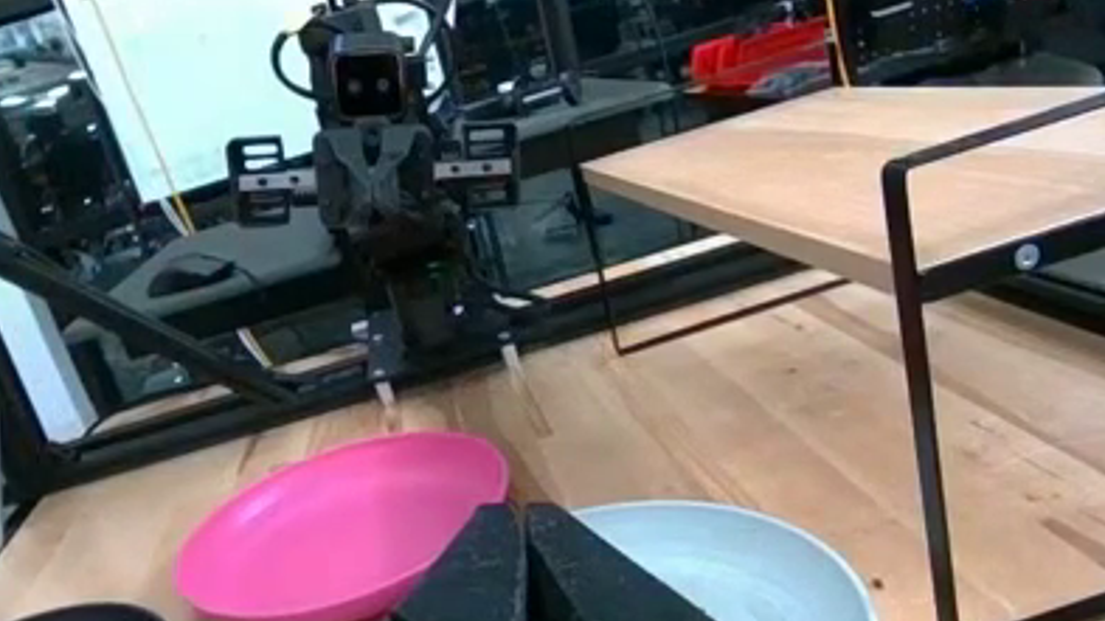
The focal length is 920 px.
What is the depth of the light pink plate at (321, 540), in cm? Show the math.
Real span ≈ 19.1 cm
Edge pixels: (177, 591), (508, 481)
Span in pixels = √((508 - 177)² + (591 - 481)²) = 349 px
Distance = focal length · real span / span in pixels = 920 · 19.1 / 349 = 50.3 cm
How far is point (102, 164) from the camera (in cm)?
348.8
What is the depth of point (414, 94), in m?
0.601
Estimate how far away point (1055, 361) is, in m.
0.504
